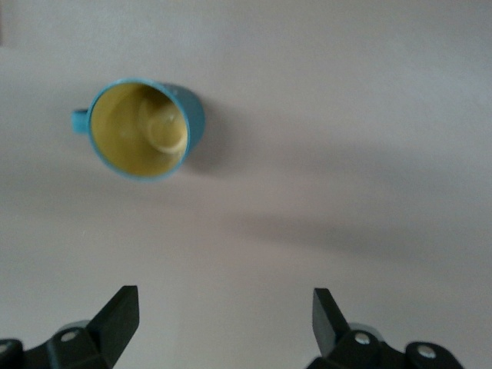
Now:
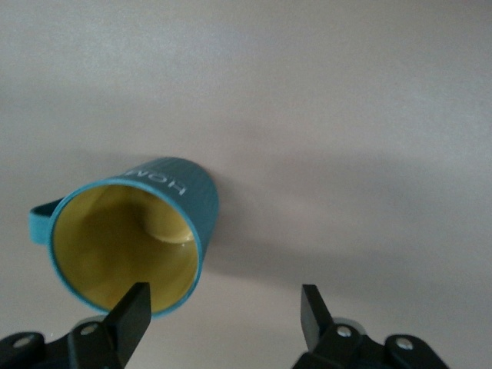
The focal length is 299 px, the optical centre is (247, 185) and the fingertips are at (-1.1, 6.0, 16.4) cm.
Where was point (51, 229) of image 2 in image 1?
[88, 116]
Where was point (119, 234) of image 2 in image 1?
[133, 135]
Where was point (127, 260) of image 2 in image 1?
[139, 152]
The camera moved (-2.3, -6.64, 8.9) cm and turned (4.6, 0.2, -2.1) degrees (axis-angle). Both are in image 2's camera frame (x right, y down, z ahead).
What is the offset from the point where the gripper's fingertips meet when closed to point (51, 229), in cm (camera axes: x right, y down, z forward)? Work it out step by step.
In image 1: (88, 116)
Lens distortion: small
With the camera's turn undone = (88, 116) rotated by (-4.6, -0.2, 2.1) degrees = (91, 135)
Parallax in y = 135 - 229 = -94 px
Pixels from centre = 135 - 185 = -50 px
Depth = (focal length × move down - pixels from centre × move ahead) / parallax = (299 × (-6.64) - (-50) × 8.9) / (-94) = (-1985.36 - (-445)) / (-94) = -1540.36 / (-94) = 16.4 cm
Right of the camera ≈ -11.0 cm
Down from the camera ≈ 2.4 cm
From the fingertips = (right, down, depth) - fingertips = (-11.0, 2.4, 16.4) - (-1.1, 6.0, 16.4) = (-9.9, -3.6, 0.0) cm
If I closed now, would that point be between the fingertips? no
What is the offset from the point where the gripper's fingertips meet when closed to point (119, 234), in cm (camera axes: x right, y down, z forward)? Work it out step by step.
In image 1: (133, 135)
Lens distortion: small
With the camera's turn undone = (133, 135) rotated by (-4.6, -0.2, 2.1) degrees = (134, 155)
Parallax in y = 155 - 234 = -79 px
Pixels from centre = 155 - 185 = -30 px
Depth = (focal length × move down - pixels from centre × move ahead) / parallax = (299 × (-6.64) - (-30) × 8.9) / (-79) = (-1985.36 - (-267)) / (-79) = -1718.36 / (-79) = 21.8 cm
Right of the camera = (x - centre x) × depth / focal length = (119 - 247) × 21.8 / 299 = -9.3 cm
Down from the camera = (y - centre y) × depth / focal length = (234 - 185) × 21.8 / 299 = 3.6 cm
From the fingertips = (right, down, depth) - fingertips = (-9.3, 3.6, 21.8) - (-1.1, 6.0, 16.4) = (-8.2, -2.4, 5.4) cm
If I closed now, would that point be between the fingertips? no
